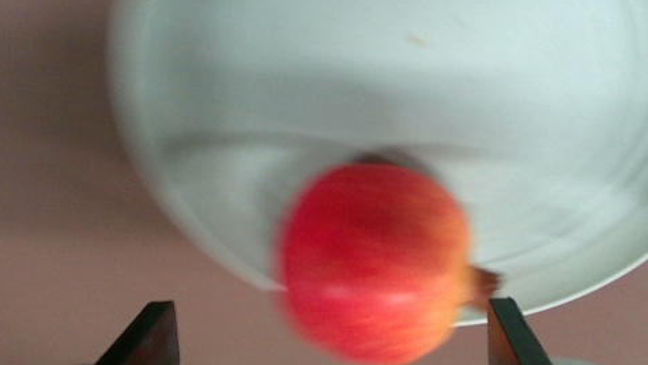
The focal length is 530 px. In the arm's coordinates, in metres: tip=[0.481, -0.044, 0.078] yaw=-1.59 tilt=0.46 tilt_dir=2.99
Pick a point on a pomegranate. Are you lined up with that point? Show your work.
Pomegranate: at (370, 263)
Where the gripper would land: (339, 266)
Error right in the picture ≈ 0.011 m
Error up in the picture ≈ 0.001 m
Picture right, in the arm's axes = (cos(yaw), sin(yaw)) = (cos(-1.59), sin(-1.59)) = (-0.019, -1.000)
Picture up, in the arm's axes = (-sin(yaw), cos(yaw)) = (1.000, -0.019)
Move = error right × picture right + error up × picture up = 0.011 × (-0.019, -1.000) + 0.001 × (1.000, -0.019) = (0.001, -0.011) m
Goal = tip + move = (0.481, -0.044) + (0.001, -0.011) = (0.482, -0.055) m
Distance to move = √(0.001² + (-0.011)²) = 0.011 m
Lined up (within 0.02 m)? 0.011 < 0.02, so yes
